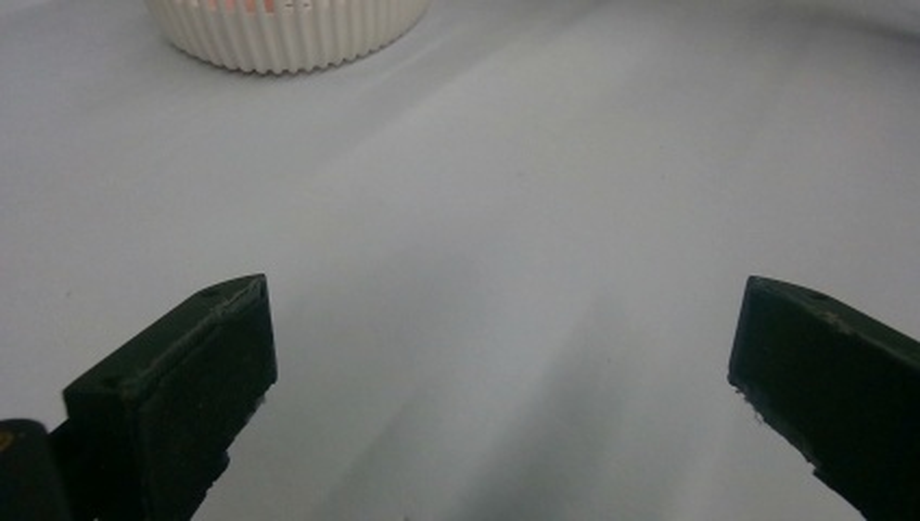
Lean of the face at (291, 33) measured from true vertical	5°
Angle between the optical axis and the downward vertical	38°
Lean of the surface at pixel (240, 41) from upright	5°
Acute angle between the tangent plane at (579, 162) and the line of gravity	90°
